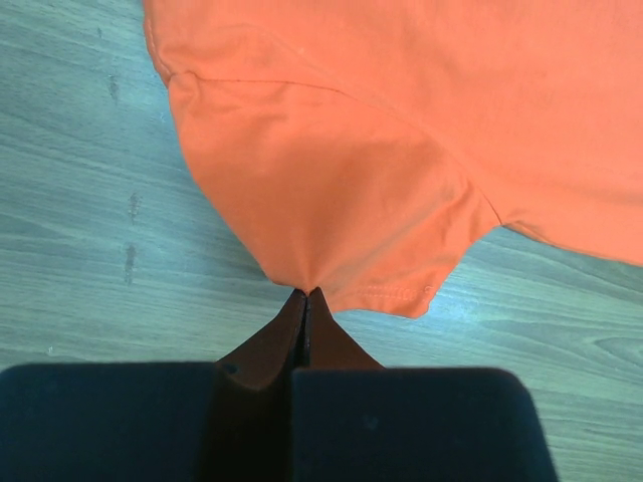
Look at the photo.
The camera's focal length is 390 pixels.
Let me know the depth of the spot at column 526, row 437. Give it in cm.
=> 3 cm
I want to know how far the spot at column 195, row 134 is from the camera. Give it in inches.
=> 8 in
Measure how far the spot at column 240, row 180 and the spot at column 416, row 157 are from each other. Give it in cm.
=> 10 cm
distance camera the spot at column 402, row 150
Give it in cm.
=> 22 cm
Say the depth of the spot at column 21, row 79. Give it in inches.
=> 8 in
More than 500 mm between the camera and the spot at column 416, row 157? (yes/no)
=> No
